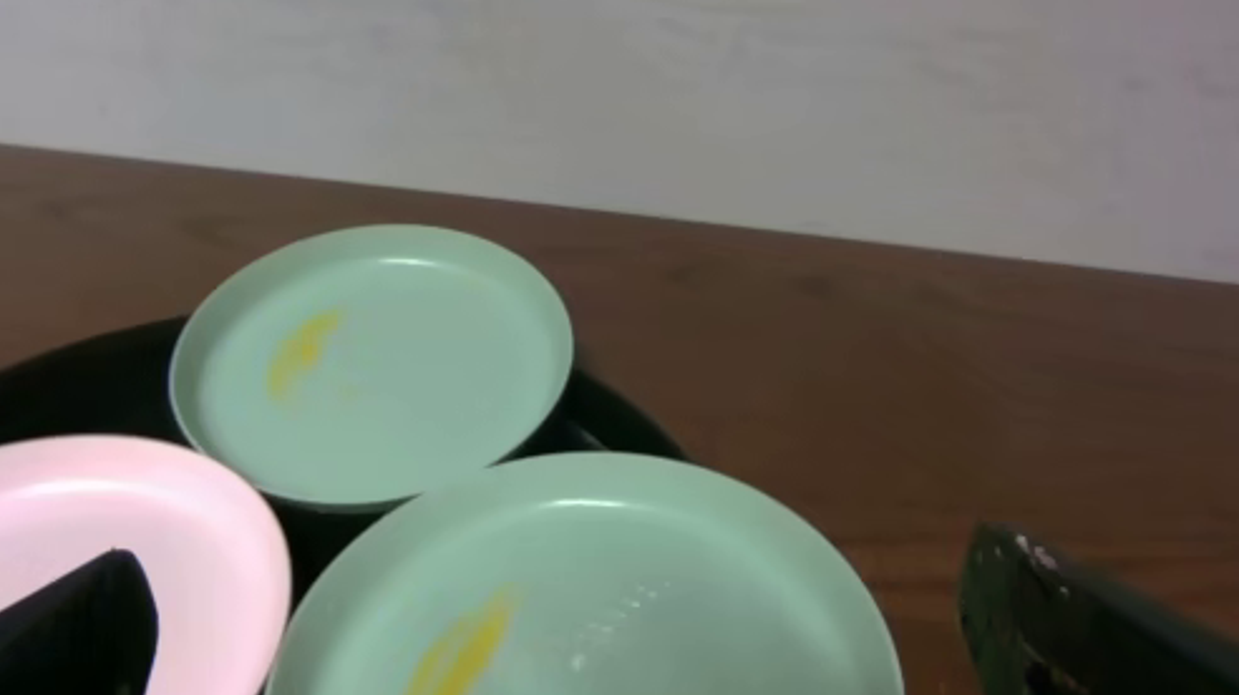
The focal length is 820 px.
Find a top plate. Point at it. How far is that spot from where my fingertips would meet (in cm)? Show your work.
Where the fingertips would meet: at (529, 606), depth ≈ 9.5 cm
Top plate: at (373, 361), depth ≈ 39.2 cm
Ahead = object depth - fingertip depth = 39.2 - 9.5 = 29.7 cm
Right of the fingertips ≈ -7.5 cm
Down from the fingertips ≈ -0.9 cm
Total distance = √(ahead² + right² + down²) = √(29.7² + (-7.5)² + (-0.9)²) = 30.6 cm
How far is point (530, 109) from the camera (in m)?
0.582
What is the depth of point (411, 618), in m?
0.273
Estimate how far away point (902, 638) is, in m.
0.295
